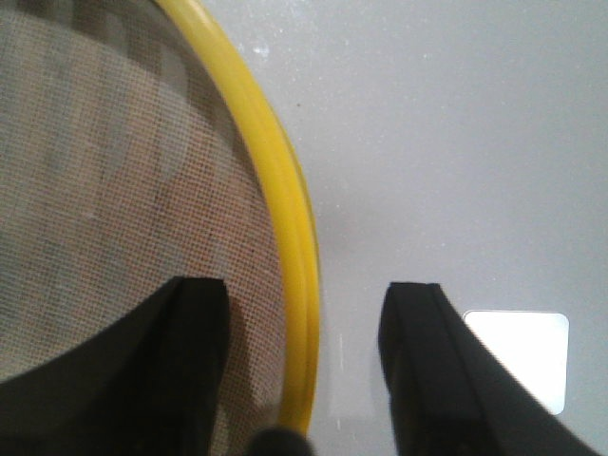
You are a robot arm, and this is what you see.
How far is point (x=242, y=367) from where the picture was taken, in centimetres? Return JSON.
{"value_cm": 13.2}

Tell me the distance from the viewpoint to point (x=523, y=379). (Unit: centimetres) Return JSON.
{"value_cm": 16.6}

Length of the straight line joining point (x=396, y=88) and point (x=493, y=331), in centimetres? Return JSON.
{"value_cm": 9.2}

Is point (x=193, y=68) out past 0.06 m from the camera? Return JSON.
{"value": true}

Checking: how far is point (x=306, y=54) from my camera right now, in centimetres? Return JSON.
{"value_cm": 16.4}

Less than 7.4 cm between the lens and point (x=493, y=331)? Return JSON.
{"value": false}

